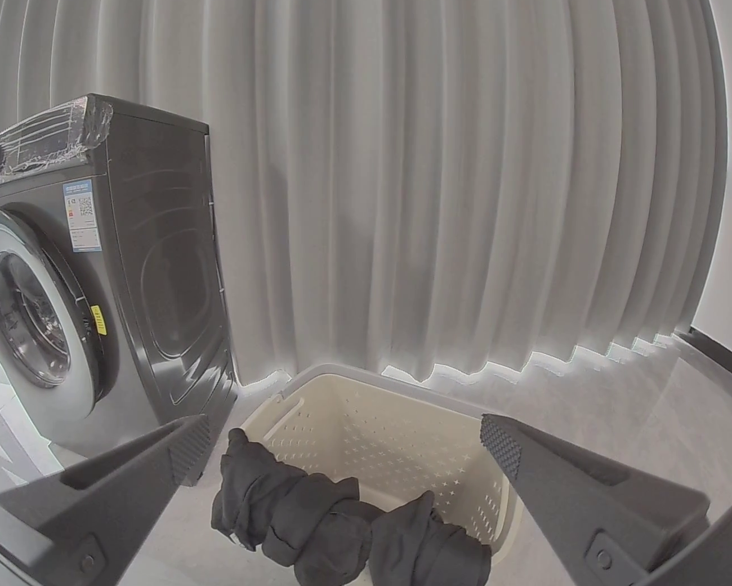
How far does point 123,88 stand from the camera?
59.1 centimetres

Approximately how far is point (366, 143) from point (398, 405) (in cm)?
62.7

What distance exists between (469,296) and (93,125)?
1.017 meters

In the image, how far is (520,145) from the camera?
0.737 m

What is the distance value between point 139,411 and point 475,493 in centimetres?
64.9

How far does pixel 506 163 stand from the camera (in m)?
0.747

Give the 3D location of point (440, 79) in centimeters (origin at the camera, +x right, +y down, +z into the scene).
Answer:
(20.6, -55.9, 64.9)

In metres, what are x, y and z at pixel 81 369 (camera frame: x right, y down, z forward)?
(-0.492, 0.145, 0.371)

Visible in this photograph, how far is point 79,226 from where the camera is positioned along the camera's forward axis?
32.0cm

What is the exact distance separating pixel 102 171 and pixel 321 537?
57.0cm

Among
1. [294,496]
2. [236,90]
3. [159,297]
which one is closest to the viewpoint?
[294,496]

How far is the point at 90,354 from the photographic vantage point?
368mm

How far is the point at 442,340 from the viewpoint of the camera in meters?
0.994

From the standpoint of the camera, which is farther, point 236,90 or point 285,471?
point 236,90

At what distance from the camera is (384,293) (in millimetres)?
876

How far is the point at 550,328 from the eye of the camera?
1.054 meters

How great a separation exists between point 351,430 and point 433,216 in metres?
0.586

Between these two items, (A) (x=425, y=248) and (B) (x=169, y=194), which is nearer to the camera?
(B) (x=169, y=194)

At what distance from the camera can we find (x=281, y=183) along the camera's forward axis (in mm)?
728

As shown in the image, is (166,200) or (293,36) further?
(293,36)

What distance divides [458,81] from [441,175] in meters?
0.263

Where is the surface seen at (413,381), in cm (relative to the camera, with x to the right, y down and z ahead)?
(16.7, 31.1, 101.7)

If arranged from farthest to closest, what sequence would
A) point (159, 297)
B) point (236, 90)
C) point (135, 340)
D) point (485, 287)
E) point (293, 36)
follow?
point (485, 287) > point (236, 90) > point (293, 36) > point (159, 297) > point (135, 340)
